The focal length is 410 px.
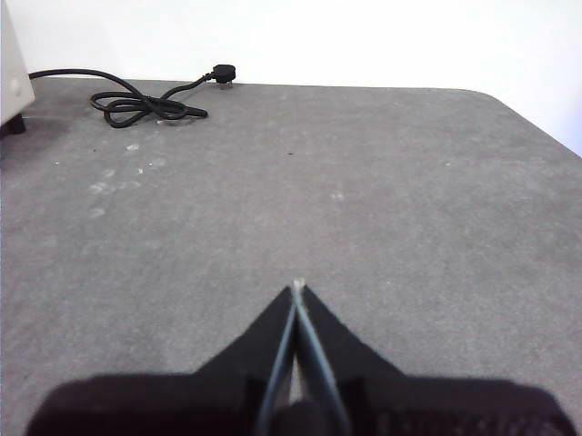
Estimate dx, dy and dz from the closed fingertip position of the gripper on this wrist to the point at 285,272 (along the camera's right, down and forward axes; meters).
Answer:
(-0.010, 0.017, 0.181)

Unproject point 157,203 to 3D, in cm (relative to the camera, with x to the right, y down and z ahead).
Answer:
(-13.1, -1.3, 38.3)

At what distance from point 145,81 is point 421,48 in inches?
18.52

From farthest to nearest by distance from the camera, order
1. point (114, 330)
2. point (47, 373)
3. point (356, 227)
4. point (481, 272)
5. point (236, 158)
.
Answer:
point (236, 158), point (356, 227), point (481, 272), point (114, 330), point (47, 373)

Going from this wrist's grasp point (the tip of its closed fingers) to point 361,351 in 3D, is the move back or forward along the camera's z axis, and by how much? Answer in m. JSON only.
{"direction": "back", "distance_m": 0.046}

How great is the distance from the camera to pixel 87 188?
1.304ft

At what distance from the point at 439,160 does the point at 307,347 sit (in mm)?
446

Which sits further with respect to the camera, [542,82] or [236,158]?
[542,82]

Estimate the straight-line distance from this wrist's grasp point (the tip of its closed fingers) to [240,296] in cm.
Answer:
16.5

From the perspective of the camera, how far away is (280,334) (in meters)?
0.10

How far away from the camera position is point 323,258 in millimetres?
332

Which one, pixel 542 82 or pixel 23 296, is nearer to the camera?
pixel 23 296

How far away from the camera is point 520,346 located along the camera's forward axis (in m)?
0.27

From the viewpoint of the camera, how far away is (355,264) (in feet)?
1.07

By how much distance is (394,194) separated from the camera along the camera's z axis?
423 millimetres

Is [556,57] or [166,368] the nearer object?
[166,368]

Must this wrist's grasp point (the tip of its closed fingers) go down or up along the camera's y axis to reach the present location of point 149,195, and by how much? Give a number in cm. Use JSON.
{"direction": "up", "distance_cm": 4.6}

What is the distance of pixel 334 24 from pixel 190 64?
0.25 meters

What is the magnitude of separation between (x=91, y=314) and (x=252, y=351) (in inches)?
8.81

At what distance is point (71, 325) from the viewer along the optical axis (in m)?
0.26

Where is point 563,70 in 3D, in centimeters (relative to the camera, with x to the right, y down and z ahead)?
(47.4, -26.2, 73.4)

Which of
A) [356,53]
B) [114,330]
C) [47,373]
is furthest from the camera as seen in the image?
[356,53]

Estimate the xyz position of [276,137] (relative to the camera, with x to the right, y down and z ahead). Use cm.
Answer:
(-2.8, -10.2, 52.9)

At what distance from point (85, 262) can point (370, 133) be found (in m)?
0.39

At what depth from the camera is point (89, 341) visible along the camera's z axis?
0.25 metres

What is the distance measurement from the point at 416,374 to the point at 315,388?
0.18 metres

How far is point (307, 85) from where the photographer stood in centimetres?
73.0
